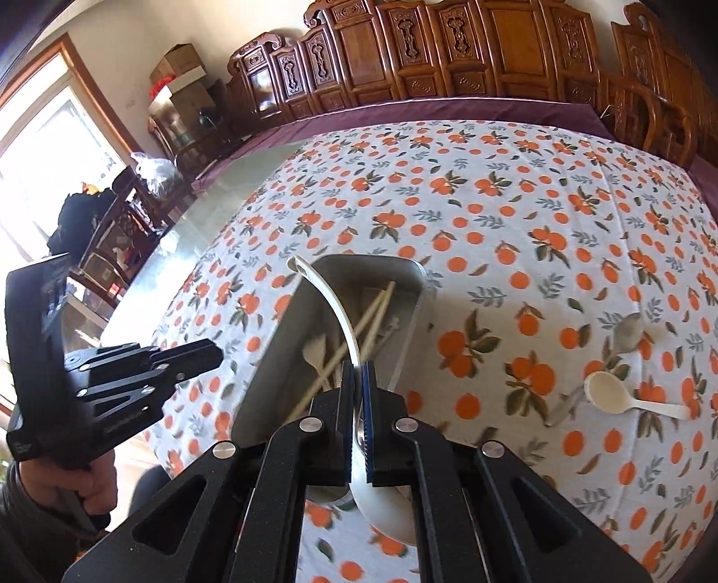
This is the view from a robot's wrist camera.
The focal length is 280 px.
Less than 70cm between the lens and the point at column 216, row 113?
no

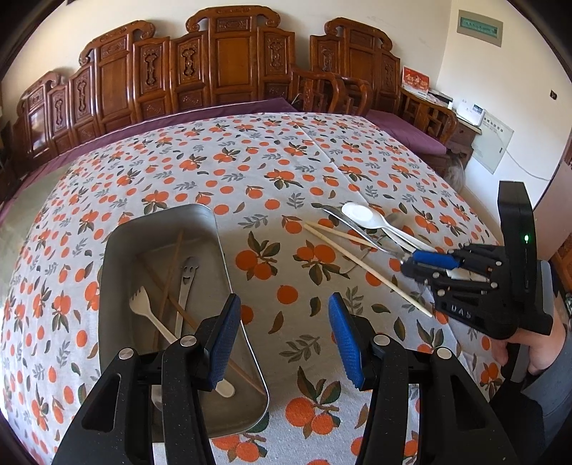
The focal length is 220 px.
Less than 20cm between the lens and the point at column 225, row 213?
no

